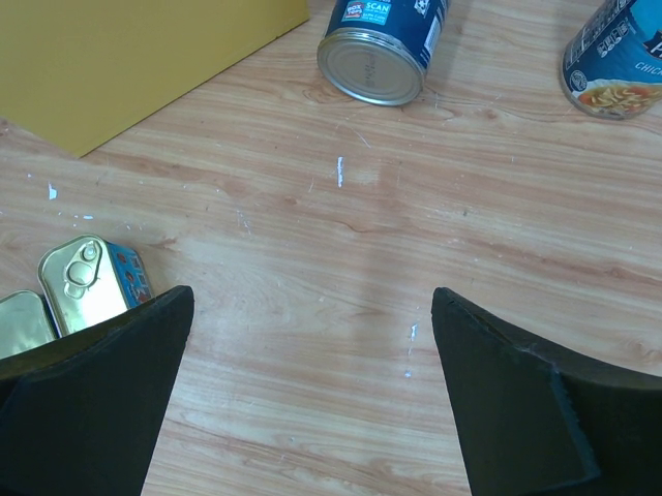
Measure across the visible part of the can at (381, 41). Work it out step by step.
Real size ≈ 7.5 cm
Endpoints: (329, 24), (430, 58)
Apparent size = √((430 − 329)² + (58 − 24)²) = 107 px
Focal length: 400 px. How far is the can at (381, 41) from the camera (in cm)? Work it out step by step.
Depth = focal length × real size ÷ apparent size = 400 × 7.5 ÷ 107 = 28.0 cm
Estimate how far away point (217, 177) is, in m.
0.34
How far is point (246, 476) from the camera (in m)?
0.30
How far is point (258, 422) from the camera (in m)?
0.31
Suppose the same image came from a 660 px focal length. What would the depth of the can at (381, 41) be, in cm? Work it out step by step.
Depth = focal length × real size ÷ apparent size = 660 × 7.5 ÷ 107 = 46.3 cm
